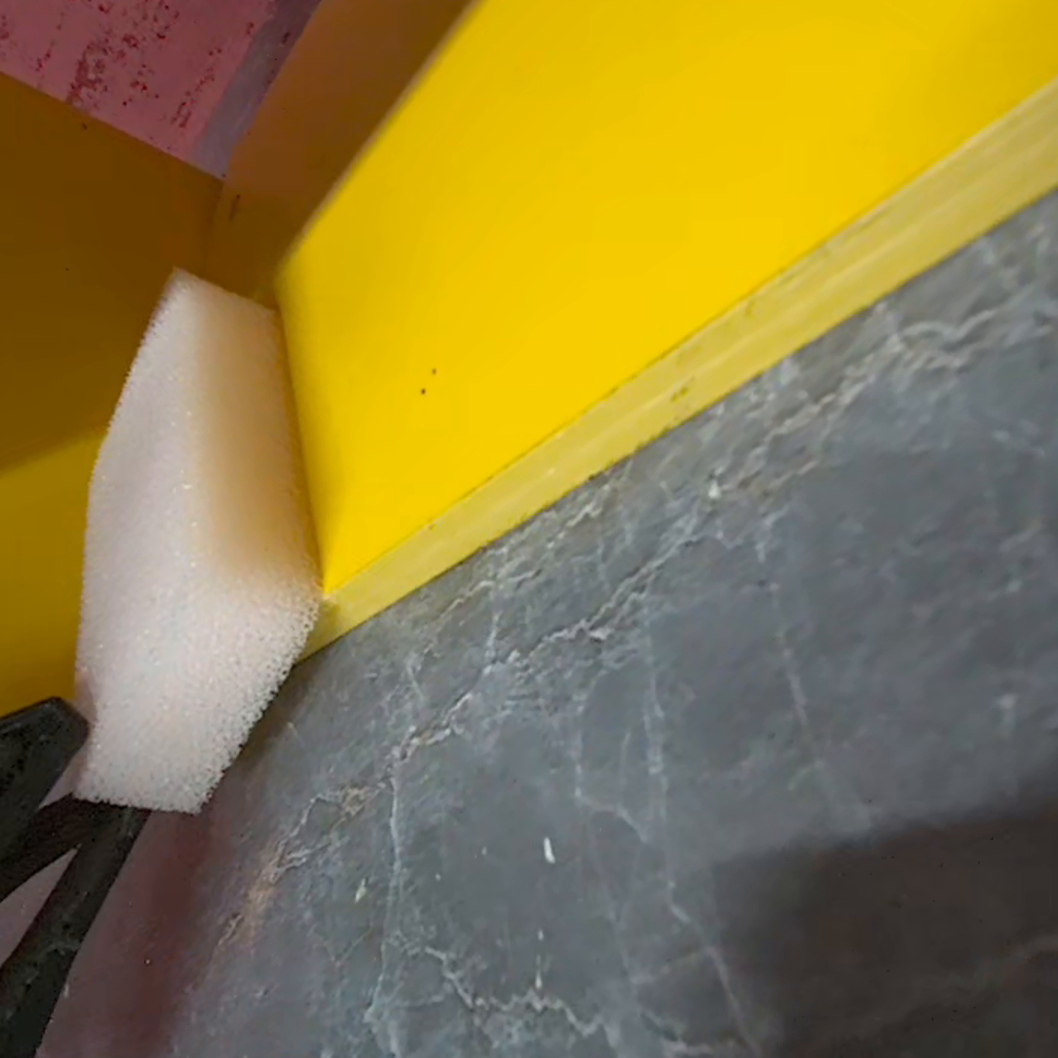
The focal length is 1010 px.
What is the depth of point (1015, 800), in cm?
9.4
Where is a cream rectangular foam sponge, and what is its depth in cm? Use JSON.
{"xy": [196, 549], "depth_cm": 19.9}
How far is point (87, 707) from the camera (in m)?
0.23
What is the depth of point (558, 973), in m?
0.14
